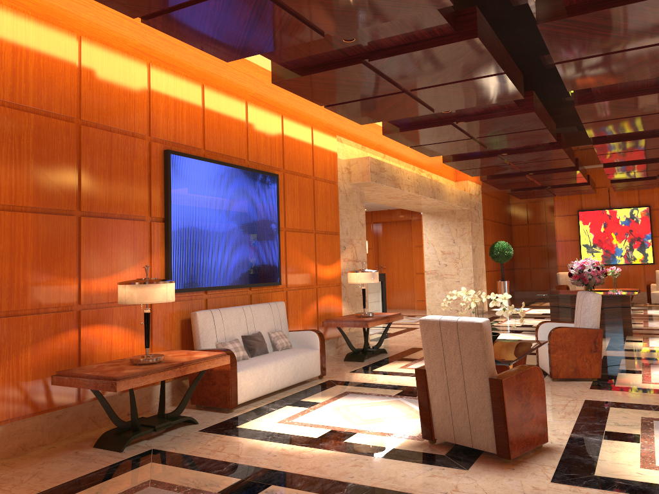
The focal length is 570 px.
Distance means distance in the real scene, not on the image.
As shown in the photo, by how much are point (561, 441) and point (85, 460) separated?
3.49 meters

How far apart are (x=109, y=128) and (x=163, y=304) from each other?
5.80 feet

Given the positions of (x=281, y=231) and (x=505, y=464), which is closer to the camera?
(x=505, y=464)

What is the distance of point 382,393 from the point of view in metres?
5.97

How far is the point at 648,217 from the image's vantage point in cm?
1691

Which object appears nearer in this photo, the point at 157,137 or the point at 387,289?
the point at 157,137

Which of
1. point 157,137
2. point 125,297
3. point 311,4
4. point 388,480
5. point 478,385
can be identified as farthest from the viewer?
point 157,137

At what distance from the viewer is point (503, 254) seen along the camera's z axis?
16.4 m

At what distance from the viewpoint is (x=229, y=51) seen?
5057mm

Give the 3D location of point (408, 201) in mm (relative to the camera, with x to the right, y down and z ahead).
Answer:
(1739, -508, 12478)

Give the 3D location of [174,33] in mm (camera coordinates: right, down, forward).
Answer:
(-1260, -1556, 4642)

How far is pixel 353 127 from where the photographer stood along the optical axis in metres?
9.80

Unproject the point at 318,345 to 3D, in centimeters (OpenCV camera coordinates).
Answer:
(-13, 145, 683)

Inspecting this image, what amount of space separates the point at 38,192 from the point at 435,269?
11891mm

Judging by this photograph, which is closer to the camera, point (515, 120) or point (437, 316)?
point (437, 316)

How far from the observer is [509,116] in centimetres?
766

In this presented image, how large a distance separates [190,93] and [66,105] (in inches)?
63.0

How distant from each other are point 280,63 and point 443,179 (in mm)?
9158

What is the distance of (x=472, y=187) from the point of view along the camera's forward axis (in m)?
15.1

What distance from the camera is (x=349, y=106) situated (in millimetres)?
6924

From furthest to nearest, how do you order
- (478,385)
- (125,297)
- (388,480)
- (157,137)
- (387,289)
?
(387,289), (157,137), (125,297), (478,385), (388,480)

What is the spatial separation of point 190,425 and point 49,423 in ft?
3.69

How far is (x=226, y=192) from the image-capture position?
6.55 metres
